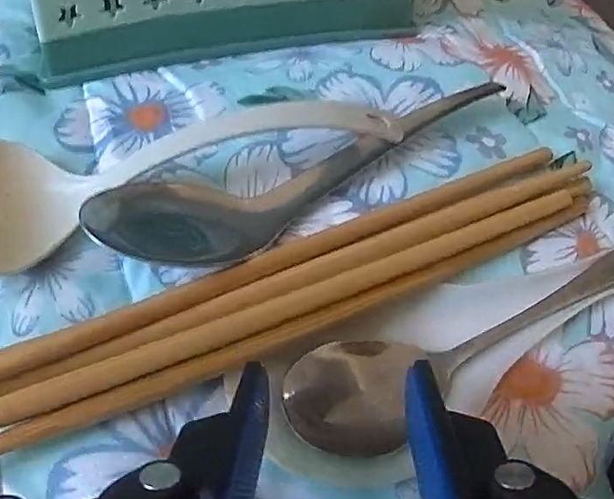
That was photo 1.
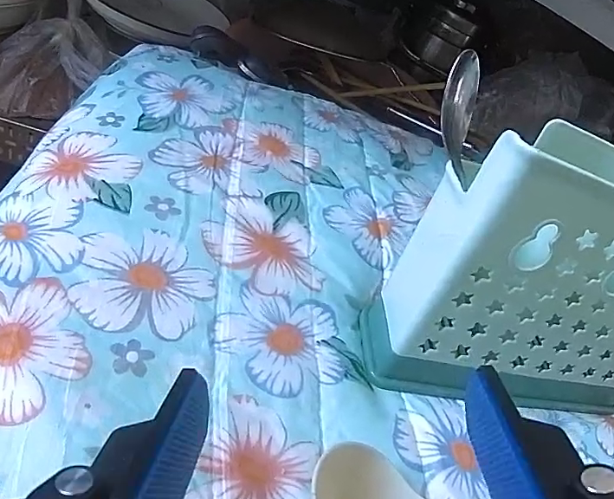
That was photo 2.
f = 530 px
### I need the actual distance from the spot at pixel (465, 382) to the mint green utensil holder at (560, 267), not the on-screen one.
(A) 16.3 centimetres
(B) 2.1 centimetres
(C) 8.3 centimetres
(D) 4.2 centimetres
(C) 8.3 centimetres

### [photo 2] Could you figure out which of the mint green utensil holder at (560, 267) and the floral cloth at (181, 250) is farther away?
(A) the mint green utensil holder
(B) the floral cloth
(B) the floral cloth

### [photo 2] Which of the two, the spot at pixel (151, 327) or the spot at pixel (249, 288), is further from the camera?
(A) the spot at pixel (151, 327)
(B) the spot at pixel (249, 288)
(B) the spot at pixel (249, 288)

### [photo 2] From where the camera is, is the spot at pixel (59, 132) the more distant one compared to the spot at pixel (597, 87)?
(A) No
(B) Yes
(A) No

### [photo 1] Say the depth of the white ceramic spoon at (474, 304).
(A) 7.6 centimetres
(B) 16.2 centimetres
(B) 16.2 centimetres

